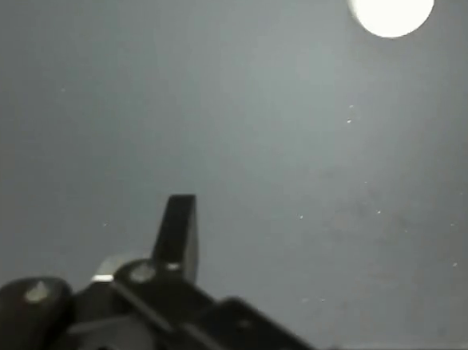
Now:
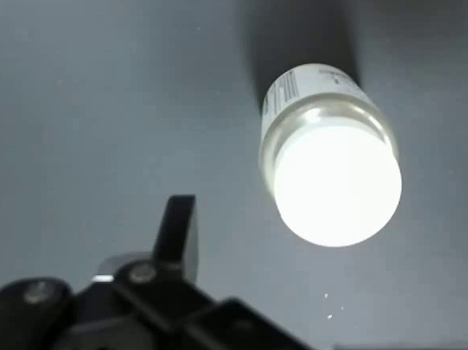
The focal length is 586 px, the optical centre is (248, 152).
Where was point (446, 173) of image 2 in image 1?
[459, 39]
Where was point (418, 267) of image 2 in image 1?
[418, 101]
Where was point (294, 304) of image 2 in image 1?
[327, 105]
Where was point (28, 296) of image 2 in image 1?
on the gripper
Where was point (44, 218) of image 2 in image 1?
out of view
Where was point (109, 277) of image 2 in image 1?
on the gripper
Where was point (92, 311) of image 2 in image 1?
on the gripper
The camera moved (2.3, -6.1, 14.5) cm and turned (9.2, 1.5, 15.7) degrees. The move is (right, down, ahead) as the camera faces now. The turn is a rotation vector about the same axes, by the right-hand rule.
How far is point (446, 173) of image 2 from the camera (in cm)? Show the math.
Same point in image 1: (459, 39)
Lens distortion: small
With the camera's turn undone = (459, 39) rotated by (-9.2, -1.5, -15.7) degrees = (413, 85)
Disparity in y = 85 - 173 = -88 px
Pixels from centre = 85 - 152 = -67 px
Depth = (focal length · move down - pixels from centre · move ahead) / disparity = (586 · (-6.1) - (-67) · 14.5) / (-88) = (-3574.6 - (-971.5)) / (-88) = -2603.1 / (-88) = 29.6 cm
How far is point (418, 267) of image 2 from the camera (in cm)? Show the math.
Same point in image 1: (418, 101)
Lens distortion: small
With the camera's turn undone = (418, 101) rotated by (-9.2, -1.5, -15.7) degrees = (393, 153)
Disparity in y = 153 - 267 = -114 px
Pixels from centre = 153 - 152 = 1 px
Depth = (focal length · move down - pixels from centre · move ahead) / disparity = (586 · (-6.1) - 1 · 14.5) / (-114) = (-3574.6 - 14.5) / (-114) = -3589.1 / (-114) = 31.5 cm
